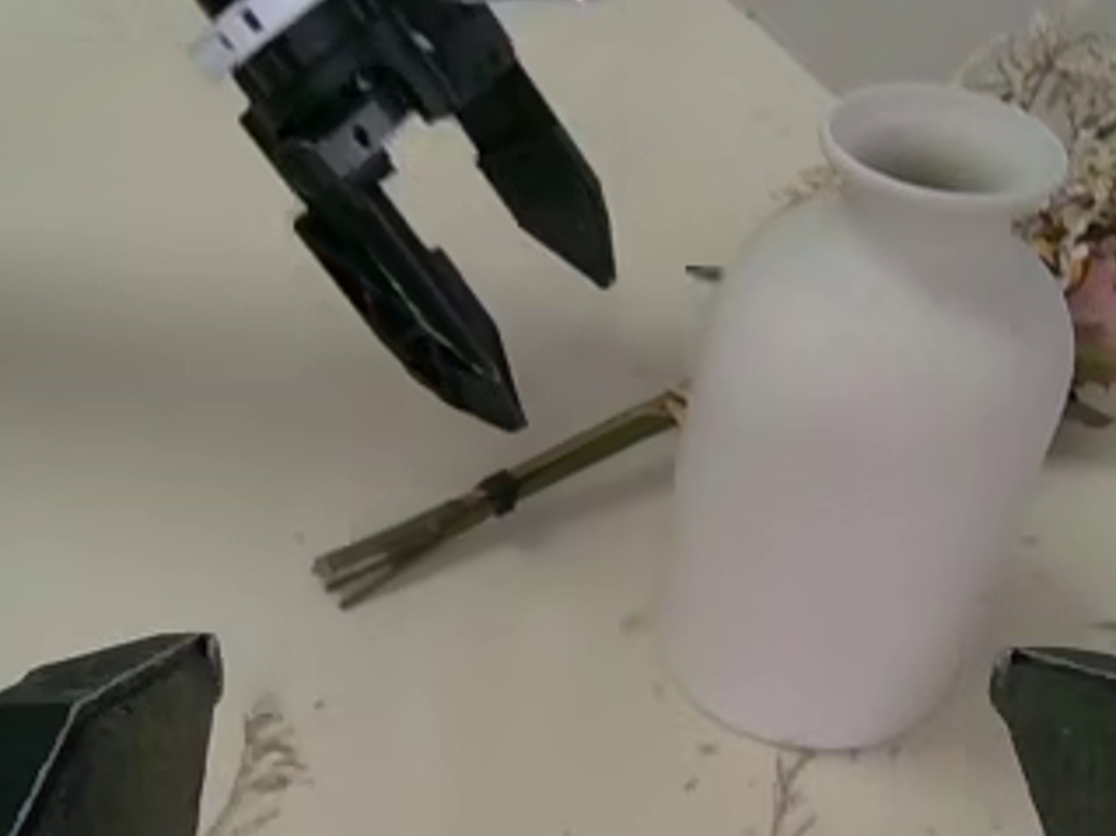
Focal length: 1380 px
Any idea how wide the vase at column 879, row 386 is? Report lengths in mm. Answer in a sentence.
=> The vase at column 879, row 386 measures 74 mm across.
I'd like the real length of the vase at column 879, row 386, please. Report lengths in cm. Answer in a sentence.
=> From one end to the other, the vase at column 879, row 386 is roughly 15.0 cm.
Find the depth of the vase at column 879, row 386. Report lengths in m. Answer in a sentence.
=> From the lens, the vase at column 879, row 386 is about 0.265 m away.
